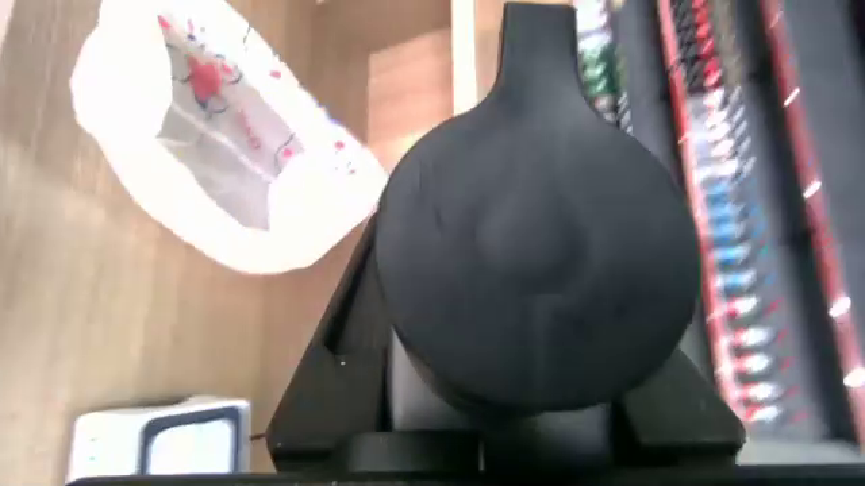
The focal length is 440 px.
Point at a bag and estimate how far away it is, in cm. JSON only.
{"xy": [235, 161], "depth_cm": 52.8}
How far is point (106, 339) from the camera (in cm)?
38.4
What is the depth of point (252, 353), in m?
0.526
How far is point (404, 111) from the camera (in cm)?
76.7
